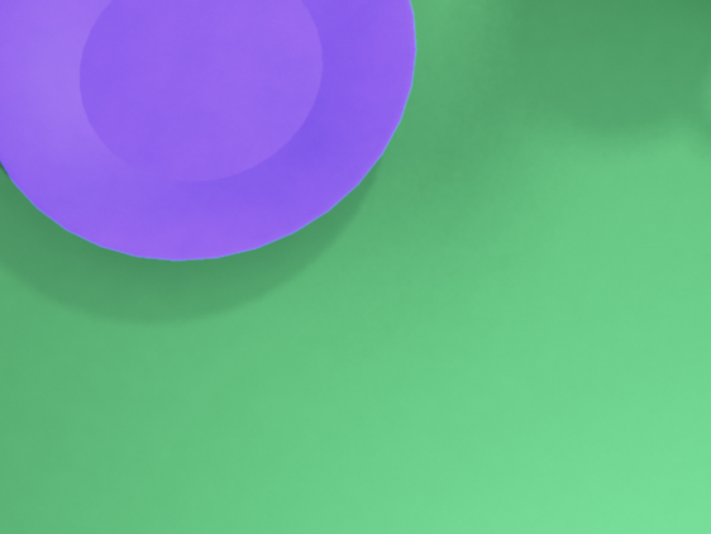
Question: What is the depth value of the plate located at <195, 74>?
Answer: 24.8 inches

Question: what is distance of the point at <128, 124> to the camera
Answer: 24.5 inches

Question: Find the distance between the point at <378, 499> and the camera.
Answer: 22.2 inches

